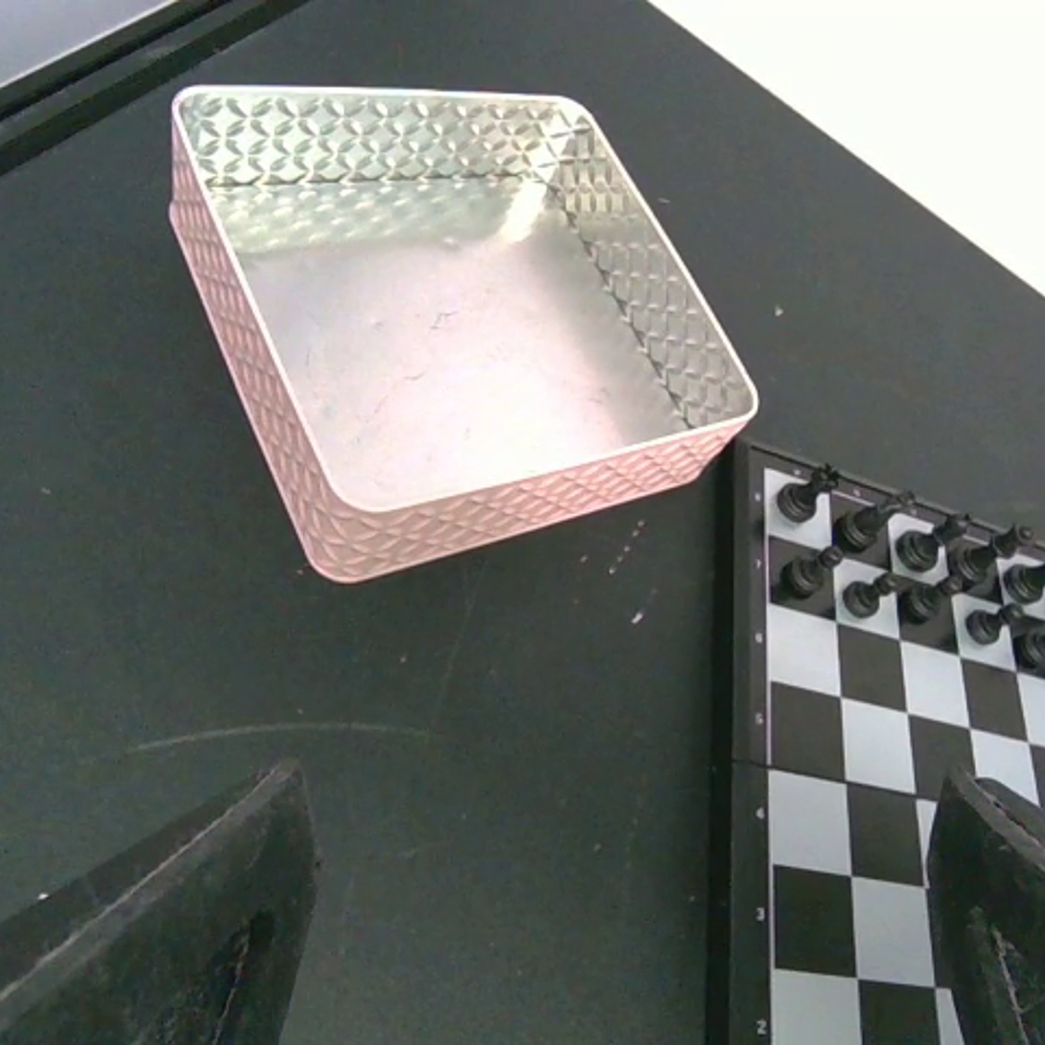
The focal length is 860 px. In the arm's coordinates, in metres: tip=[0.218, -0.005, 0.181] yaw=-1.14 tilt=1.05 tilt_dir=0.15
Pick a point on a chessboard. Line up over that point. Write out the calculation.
Chessboard: at (895, 654)
Spot straight below the gripper: (350, 942)
Error right in the image: about 0.196 m
Error up in the image: about 0.115 m
Image right, in the arm's axes = (cos(yaw), sin(yaw)) = (cos(-1.14), sin(-1.14)) = (0.418, -0.909)
Image up, in the arm's axes = (-sin(yaw), cos(yaw)) = (0.909, 0.418)
Move = error right * image right + error up * image up = 0.196 * (0.418, -0.909) + 0.115 * (0.909, 0.418) = (0.186, -0.130) m
Goal = tip + move = (0.218, -0.005) + (0.186, -0.130) = (0.404, -0.135) m
Distance to move = sqrt(0.186^2 + (-0.130)^2) = 0.227 m
Already lined up (within 0.02 m)? 0.227 >= 0.02, so no
